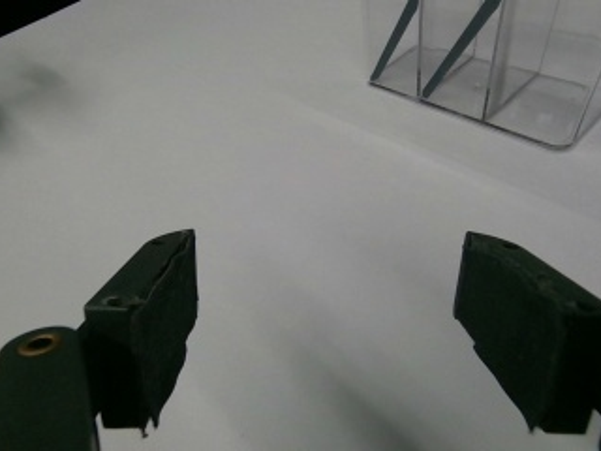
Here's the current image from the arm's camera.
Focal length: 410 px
distance camera pixel (141, 232)
Roughly is fine. Don't use digits.
twenty-two centimetres
From the camera's viewpoint, is pixel (387, 382) closer in than pixel (301, 273)? Yes or no?
yes
What's the depth to pixel (200, 416)? Roughly is fine. Don't use digits.
fifteen centimetres
For this image, is pixel (98, 280) less than 44 centimetres away from the camera? Yes or no?
yes
What distance is pixel (389, 237) from the camera at? Roughly is fine. Don't use digits.
eighteen centimetres
Tell me the distance from the viewpoint to pixel (355, 44). Roughly is fine. Don't use digits.
thirty centimetres
how far between pixel (355, 44) and pixel (301, 273)
Roughly is fine. Don't use digits.
twenty centimetres
Estimate the real-world distance between pixel (200, 416) and pixel (98, 280). Roughly is fine. Don't use digits.
nine centimetres
